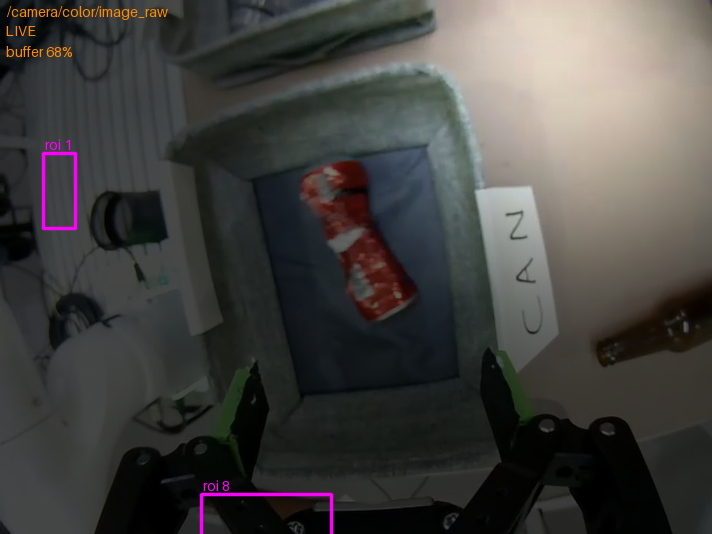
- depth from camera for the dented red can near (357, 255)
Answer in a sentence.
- The range from the camera to the dented red can near (357, 255) is 33.8cm.
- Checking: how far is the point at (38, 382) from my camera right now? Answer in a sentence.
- The camera depth at the point at (38, 382) is 25.8cm.
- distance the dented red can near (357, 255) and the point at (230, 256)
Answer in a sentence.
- The dented red can near (357, 255) and the point at (230, 256) are 11.1cm apart.
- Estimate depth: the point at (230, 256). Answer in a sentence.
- In this image, the depth of the point at (230, 256) is roughly 34.4cm.
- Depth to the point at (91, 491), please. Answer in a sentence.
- In this image, the depth of the point at (91, 491) is roughly 28.8cm.
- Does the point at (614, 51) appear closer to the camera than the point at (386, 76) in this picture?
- no
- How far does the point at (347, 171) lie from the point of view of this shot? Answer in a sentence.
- Measured from the camera, the point at (347, 171) is 32.7cm away.
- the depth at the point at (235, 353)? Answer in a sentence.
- The z-distance from the camera to the point at (235, 353) is 34.0cm.
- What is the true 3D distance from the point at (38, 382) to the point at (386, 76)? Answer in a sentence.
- The distance separating the point at (38, 382) and the point at (386, 76) is roughly 36.4cm.
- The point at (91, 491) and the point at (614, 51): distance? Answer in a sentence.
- Taking depth into account, the point at (91, 491) and the point at (614, 51) are 65.2cm apart.
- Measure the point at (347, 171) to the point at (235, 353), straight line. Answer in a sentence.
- The distance from the point at (347, 171) to the point at (235, 353) is 18.3cm.
